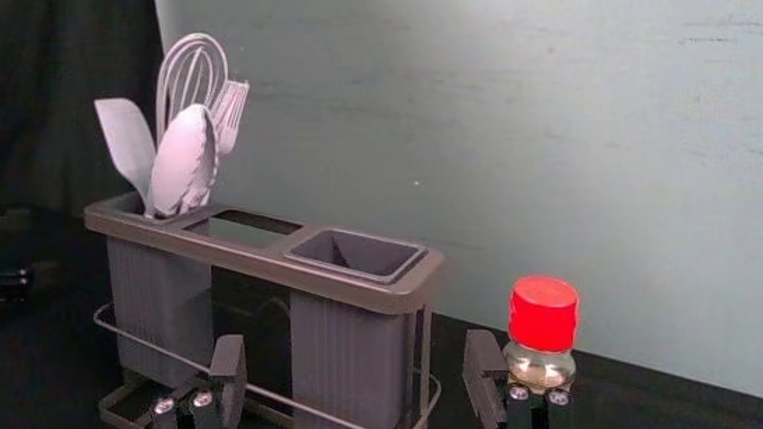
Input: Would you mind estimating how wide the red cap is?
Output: around 28 mm
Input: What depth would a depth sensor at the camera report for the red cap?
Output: around 251 mm
